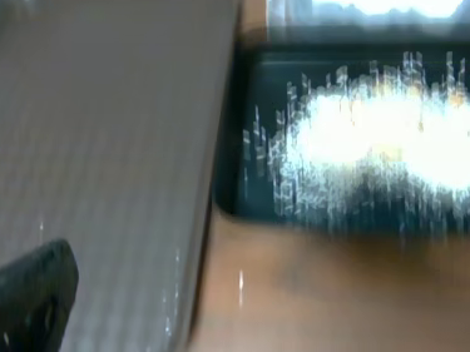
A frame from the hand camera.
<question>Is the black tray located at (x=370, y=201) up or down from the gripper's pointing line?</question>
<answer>It's down in the gripper's frame.</answer>
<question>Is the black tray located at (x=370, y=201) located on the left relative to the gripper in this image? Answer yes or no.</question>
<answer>No</answer>
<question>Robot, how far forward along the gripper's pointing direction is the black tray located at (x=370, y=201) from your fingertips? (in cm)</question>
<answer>I'd say 20.2 cm.</answer>
